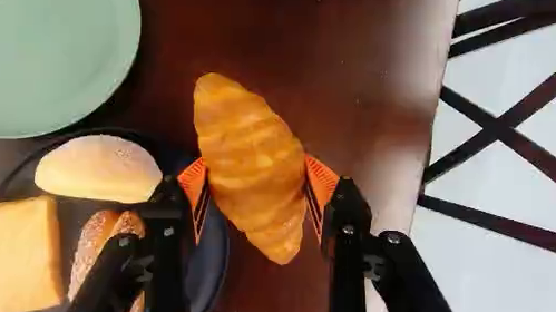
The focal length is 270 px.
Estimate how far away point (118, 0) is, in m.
0.31
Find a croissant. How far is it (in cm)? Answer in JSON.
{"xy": [254, 159], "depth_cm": 15.8}
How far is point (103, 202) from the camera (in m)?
0.30
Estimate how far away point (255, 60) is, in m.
0.34
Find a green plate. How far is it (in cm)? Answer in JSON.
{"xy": [19, 15], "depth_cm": 30.9}
